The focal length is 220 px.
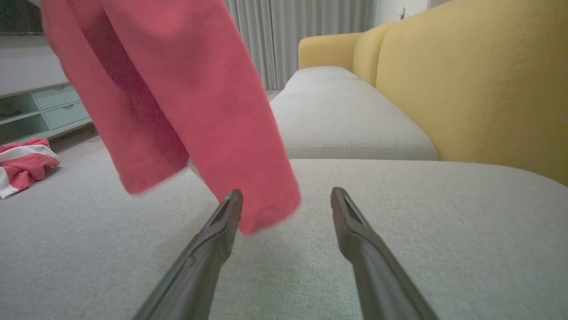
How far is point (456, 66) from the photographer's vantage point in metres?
0.54

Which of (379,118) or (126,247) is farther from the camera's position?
(379,118)

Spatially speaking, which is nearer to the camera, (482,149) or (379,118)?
(482,149)

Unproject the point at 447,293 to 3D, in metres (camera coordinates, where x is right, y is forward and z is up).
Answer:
(0.127, 0.159, -0.103)

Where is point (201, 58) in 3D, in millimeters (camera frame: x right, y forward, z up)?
(-53, 145, 65)

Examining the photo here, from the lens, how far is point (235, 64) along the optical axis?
0.15 metres

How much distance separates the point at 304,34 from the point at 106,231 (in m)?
3.58

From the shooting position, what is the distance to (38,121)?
1.58 meters

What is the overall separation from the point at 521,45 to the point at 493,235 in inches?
15.47

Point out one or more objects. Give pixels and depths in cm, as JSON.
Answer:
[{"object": "yellow backrest", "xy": [480, 88], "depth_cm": 45.7}]

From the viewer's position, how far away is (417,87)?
2.499ft

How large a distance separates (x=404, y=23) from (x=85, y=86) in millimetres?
1267

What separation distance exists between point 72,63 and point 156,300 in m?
0.15

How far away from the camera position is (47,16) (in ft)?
0.42

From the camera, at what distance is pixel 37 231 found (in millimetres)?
254

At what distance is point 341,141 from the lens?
0.56 metres

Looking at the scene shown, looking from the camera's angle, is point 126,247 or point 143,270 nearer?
point 143,270

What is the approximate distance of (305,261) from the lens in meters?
0.19
